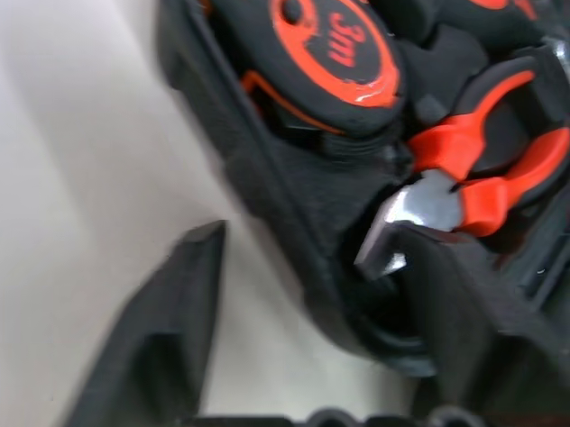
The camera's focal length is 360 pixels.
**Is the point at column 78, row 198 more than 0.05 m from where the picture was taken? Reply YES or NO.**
YES

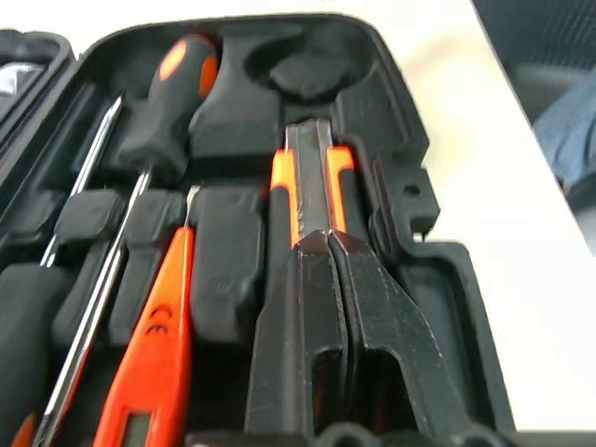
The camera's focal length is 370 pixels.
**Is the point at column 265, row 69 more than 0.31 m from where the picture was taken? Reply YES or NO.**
NO

